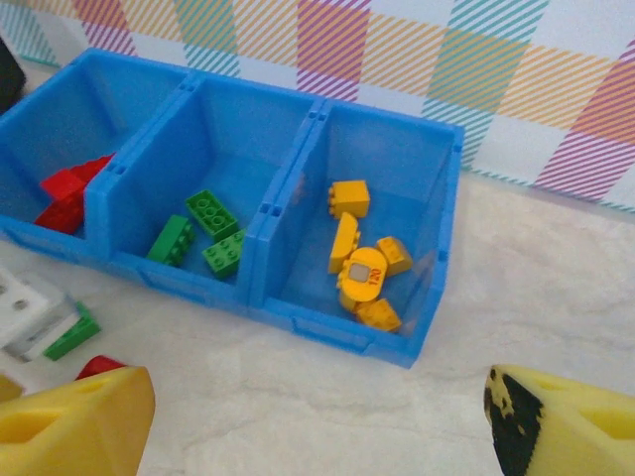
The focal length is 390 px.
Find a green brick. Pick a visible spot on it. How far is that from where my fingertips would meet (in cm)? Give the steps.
Where the fingertips would meet: pixel (319, 386), depth: about 9.3 cm
Green brick: pixel (219, 223), depth: about 44.2 cm
Ahead = object depth - fingertip depth = 44.2 - 9.3 = 34.9 cm
Right of the fingertips: about -10.7 cm
Down from the fingertips: about -5.3 cm
Total distance = sqrt(ahead^2 + right^2 + down^2) = sqrt(34.9^2 + (-10.7)^2 + (-5.3)^2) = 36.9 cm
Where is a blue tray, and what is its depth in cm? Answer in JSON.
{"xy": [189, 131], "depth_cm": 43.9}
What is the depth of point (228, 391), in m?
0.35
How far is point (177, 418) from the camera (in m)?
0.34
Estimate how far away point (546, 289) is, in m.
0.43
